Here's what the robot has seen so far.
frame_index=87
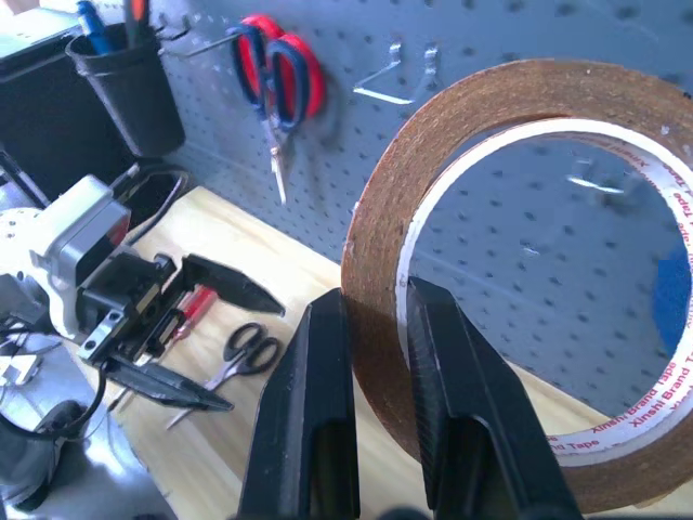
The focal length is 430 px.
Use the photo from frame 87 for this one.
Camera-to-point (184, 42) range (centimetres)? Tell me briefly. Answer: Point (184, 42) sits about 42.5 centimeters away.
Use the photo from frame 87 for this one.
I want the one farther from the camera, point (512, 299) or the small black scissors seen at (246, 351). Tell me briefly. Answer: The small black scissors seen at (246, 351) lies farther out.
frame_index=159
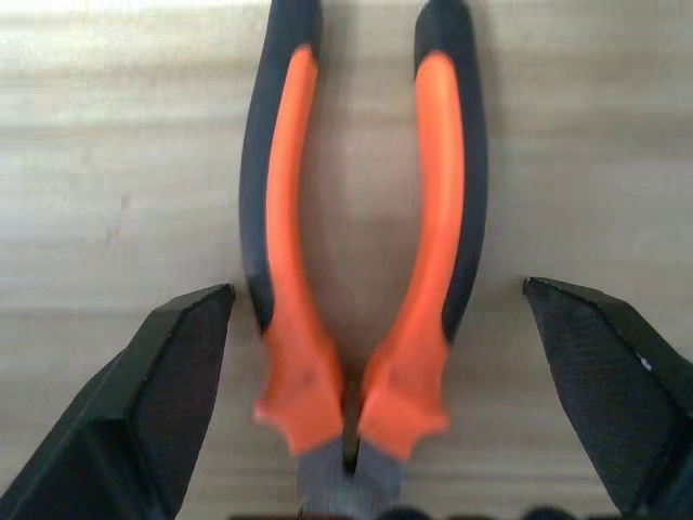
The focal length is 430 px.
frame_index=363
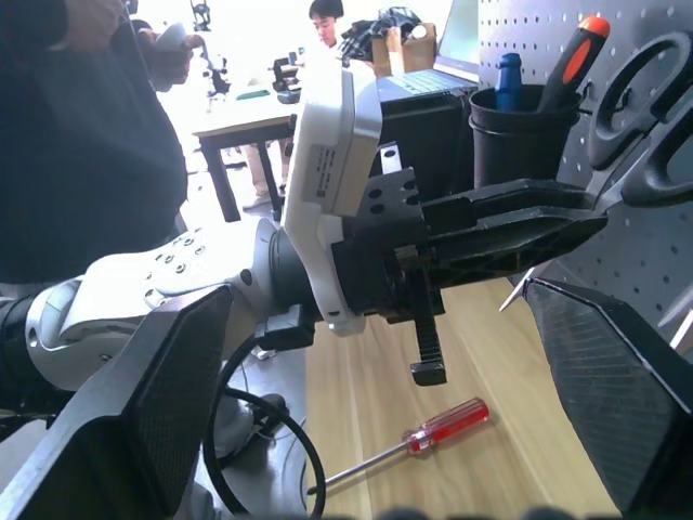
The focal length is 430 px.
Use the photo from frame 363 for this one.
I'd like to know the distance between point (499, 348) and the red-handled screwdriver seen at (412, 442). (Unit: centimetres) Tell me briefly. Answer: roughly 15.2 centimeters
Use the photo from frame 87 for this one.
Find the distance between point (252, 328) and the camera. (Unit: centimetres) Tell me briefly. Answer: The camera is 47.2 centimeters from point (252, 328).
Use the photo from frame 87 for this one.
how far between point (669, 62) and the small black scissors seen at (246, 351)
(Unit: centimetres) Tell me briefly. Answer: Approximately 40.5 centimeters.
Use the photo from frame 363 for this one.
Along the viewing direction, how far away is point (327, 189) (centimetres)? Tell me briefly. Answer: Looks like 12.8 centimeters.
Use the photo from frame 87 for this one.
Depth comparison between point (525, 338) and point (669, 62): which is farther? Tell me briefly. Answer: point (525, 338)
